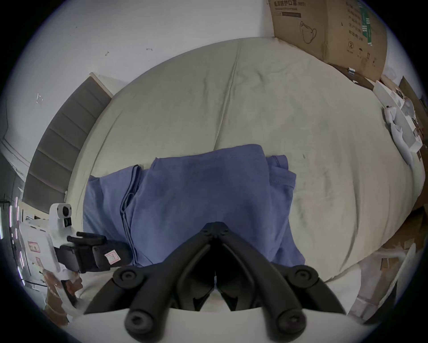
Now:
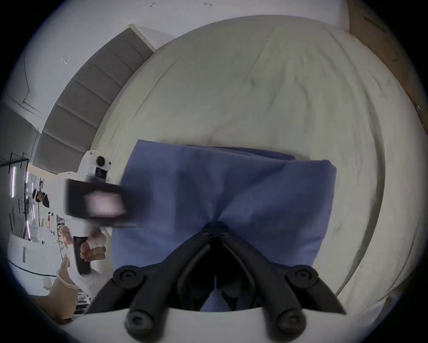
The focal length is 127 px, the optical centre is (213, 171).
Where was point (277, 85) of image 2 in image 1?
[159, 125]
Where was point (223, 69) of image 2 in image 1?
[140, 120]
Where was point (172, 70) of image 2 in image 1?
[117, 122]
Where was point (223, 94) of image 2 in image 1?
[135, 139]
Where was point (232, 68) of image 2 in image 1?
[143, 119]
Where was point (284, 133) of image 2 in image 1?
[154, 153]
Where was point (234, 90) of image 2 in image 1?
[140, 135]
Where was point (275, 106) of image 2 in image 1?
[154, 139]
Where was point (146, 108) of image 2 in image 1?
[102, 153]
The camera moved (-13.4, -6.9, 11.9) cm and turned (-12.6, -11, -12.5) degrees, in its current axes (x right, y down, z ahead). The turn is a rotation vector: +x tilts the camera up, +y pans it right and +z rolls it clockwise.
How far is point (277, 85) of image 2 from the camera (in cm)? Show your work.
Match in image 1: (159, 125)
Lens distortion: too large to triangulate
Depth ≈ 13.7 cm
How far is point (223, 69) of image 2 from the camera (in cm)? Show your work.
Match in image 1: (140, 120)
Lens distortion: too large to triangulate
Depth ≈ 18.8 cm
